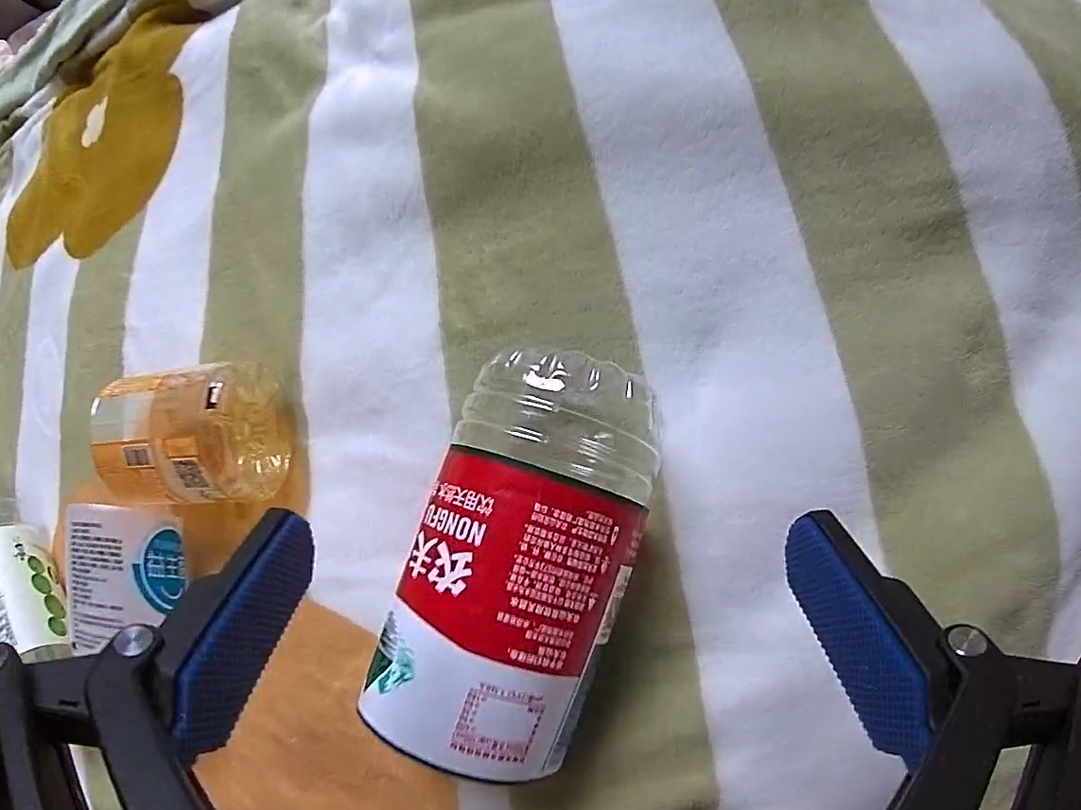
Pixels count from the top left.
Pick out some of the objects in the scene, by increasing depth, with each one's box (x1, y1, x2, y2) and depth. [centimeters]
- red labeled plastic bottle: [358, 350, 659, 783], 14.1 cm
- white plastic bottle: [65, 503, 187, 655], 18.5 cm

